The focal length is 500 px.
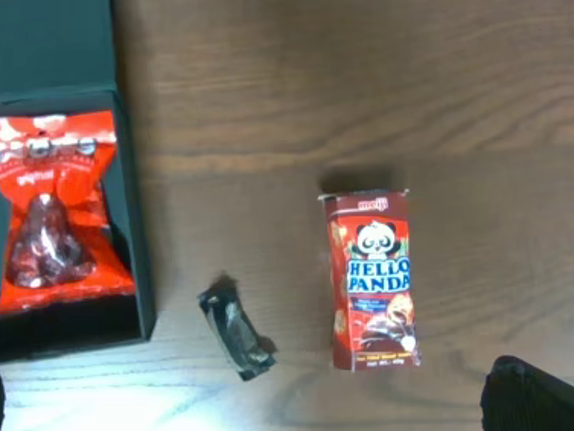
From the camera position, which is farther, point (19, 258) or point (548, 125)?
point (548, 125)

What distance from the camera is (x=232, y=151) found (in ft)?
1.42

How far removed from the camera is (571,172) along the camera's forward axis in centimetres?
49.5

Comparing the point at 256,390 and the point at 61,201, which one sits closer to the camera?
the point at 61,201

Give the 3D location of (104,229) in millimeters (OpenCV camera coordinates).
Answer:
(-148, 11, 388)

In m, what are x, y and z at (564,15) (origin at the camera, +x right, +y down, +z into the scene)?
(0.266, -0.193, 0.501)

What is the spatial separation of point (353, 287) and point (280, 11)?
252mm

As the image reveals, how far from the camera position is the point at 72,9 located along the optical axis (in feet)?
1.17

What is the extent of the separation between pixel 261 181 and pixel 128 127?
12.2 centimetres

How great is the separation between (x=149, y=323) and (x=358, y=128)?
24.9 centimetres

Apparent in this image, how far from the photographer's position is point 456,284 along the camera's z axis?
0.47 meters

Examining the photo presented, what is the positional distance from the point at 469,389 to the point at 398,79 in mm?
290

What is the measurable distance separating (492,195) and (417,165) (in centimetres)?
7.7

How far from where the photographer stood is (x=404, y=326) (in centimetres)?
40.3

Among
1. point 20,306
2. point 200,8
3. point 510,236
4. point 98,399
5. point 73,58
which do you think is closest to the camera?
point 73,58

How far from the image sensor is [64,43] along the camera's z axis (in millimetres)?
343

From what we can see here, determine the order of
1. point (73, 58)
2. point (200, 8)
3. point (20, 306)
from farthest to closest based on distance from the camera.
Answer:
point (200, 8) → point (20, 306) → point (73, 58)

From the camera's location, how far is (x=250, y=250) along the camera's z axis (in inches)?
16.97

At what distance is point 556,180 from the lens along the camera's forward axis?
492 millimetres

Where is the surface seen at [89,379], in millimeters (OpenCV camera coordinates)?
(-166, 138, 400)

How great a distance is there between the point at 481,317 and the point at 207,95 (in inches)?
12.61

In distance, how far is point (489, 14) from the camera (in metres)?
0.49

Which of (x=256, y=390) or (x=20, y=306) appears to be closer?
(x=20, y=306)
